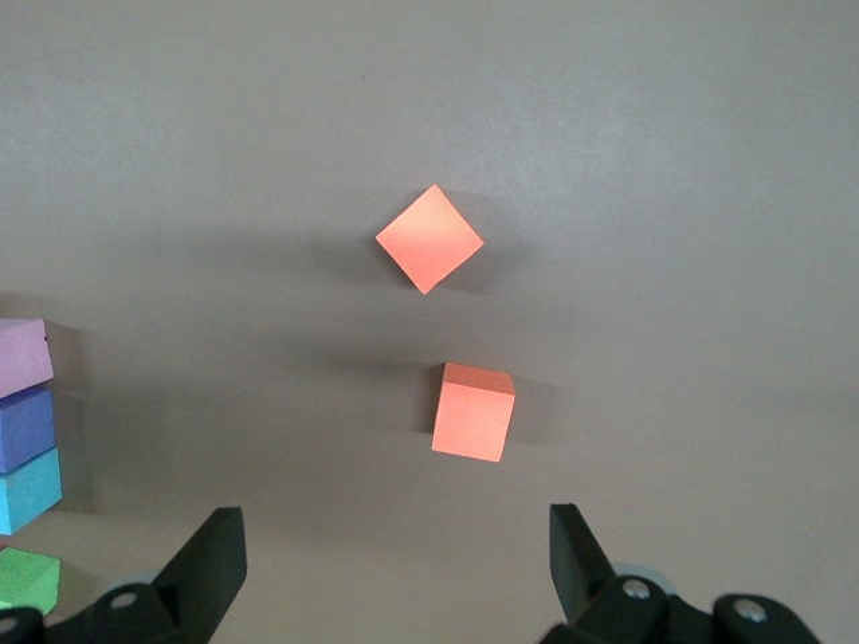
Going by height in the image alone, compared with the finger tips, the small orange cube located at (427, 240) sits higher.
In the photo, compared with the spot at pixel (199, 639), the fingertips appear higher.
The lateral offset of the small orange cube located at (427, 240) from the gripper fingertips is 1.0 centimeters to the right.
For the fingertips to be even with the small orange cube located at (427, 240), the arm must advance 24.8 centimeters.
